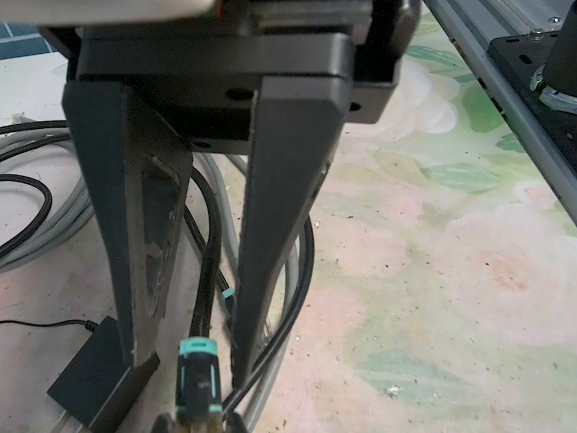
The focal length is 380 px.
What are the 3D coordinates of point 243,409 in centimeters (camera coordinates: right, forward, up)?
(-2.6, 19.8, -9.4)

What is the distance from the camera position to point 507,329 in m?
0.233

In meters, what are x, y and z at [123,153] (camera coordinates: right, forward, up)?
(-0.045, 0.094, 0.016)

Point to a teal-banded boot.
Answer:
(198, 377)

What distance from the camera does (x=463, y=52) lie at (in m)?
0.443

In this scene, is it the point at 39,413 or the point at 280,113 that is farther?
the point at 39,413

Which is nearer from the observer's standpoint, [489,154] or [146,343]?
[146,343]

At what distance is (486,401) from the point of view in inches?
8.19

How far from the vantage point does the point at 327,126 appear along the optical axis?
3.55 inches

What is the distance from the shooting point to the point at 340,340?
22.5cm

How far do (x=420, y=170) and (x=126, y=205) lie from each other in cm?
26.1

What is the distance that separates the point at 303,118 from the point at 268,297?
0.045 m

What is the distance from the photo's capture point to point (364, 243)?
270mm

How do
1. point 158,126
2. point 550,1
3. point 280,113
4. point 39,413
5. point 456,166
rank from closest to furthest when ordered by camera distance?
point 280,113 < point 158,126 < point 39,413 < point 456,166 < point 550,1

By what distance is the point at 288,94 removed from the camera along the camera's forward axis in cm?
8.9

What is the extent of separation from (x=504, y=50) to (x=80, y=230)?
415 millimetres

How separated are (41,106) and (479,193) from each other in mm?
470

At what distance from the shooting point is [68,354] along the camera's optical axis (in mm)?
212
